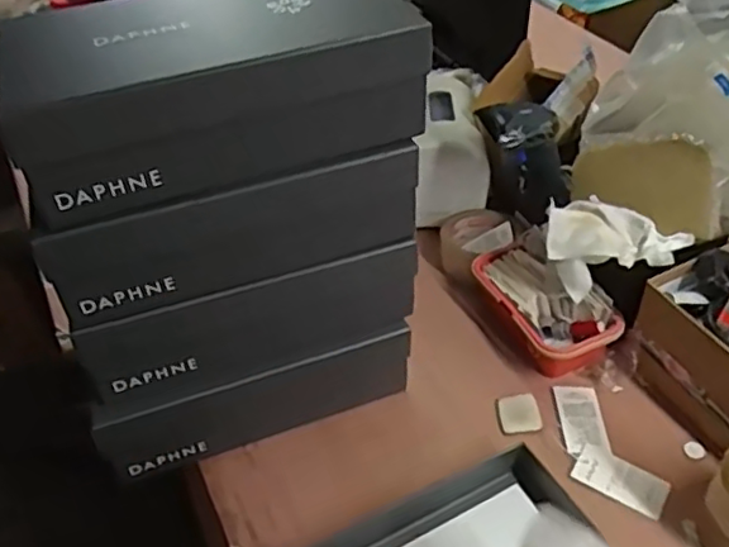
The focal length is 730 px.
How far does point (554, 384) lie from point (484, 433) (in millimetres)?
100

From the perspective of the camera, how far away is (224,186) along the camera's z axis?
0.54m

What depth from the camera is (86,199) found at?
500 millimetres

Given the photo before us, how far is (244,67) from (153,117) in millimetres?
69

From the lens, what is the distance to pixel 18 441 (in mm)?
1674

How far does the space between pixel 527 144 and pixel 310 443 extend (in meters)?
0.38

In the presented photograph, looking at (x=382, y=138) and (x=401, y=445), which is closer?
(x=382, y=138)

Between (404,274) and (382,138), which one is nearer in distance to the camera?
(382,138)

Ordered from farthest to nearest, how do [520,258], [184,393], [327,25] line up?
[520,258] → [184,393] → [327,25]

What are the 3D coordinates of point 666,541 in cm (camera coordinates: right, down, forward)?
(25.7, 22.8, 63.3)

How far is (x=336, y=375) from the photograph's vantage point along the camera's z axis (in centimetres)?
69.9

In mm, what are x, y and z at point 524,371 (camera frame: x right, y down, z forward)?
(167, 102, 766)

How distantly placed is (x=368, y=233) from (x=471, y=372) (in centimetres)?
23.8

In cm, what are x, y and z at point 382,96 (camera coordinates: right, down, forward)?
(1.4, -13.2, 54.4)

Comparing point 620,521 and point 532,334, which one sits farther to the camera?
point 532,334

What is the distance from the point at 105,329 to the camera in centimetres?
57.9

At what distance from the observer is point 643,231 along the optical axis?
0.73 meters

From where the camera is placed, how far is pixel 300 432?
0.72 m

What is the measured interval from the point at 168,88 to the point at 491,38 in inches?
31.92

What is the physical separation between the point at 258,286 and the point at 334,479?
0.20 meters

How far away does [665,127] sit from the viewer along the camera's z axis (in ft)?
2.53

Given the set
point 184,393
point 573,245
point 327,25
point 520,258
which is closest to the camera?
point 327,25

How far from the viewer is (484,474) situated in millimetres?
666
